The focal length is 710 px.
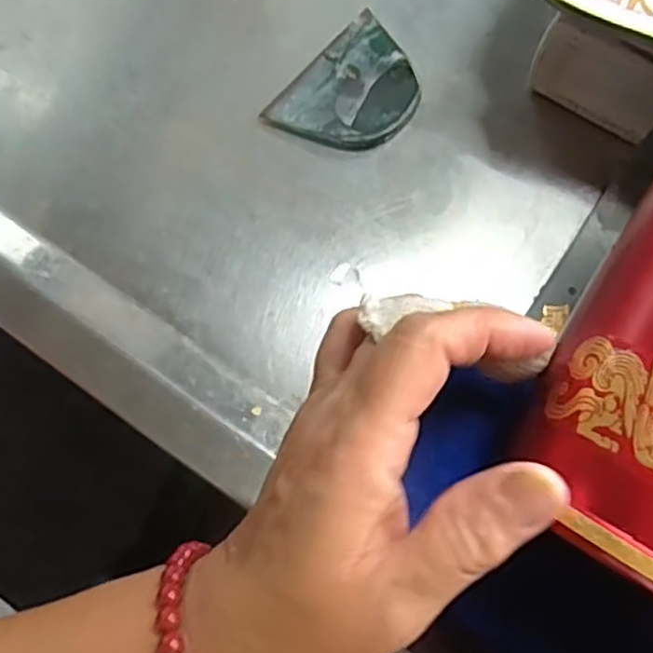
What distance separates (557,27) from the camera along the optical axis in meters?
0.339

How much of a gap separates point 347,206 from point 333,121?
0.046 m

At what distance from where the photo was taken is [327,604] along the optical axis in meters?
0.191

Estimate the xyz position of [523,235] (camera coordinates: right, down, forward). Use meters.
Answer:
(0.096, -0.044, 0.347)

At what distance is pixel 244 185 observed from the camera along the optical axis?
35.4 centimetres

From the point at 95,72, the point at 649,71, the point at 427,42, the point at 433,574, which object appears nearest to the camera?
the point at 433,574

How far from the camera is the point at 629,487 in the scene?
0.640ft

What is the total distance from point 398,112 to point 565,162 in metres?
0.088

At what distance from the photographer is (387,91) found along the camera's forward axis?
36.4 cm

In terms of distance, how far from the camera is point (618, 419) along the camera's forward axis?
19.8cm

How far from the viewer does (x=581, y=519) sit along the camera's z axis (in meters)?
0.195

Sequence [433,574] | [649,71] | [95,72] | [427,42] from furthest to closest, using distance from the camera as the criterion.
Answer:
[95,72]
[427,42]
[649,71]
[433,574]

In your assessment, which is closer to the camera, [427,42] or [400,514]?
[400,514]

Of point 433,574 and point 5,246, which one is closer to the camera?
point 433,574

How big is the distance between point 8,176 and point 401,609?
39.3cm

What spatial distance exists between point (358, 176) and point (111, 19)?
23.7 centimetres

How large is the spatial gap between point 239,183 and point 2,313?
12.5 centimetres

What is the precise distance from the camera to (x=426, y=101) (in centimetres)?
37.2

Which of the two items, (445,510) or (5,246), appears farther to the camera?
(5,246)

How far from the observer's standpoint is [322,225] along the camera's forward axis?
347 mm

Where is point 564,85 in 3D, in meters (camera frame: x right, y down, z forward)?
(0.119, -0.120, 0.355)

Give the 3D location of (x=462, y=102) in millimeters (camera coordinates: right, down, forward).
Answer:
(71, -117, 373)

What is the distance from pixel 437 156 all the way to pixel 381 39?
73 mm
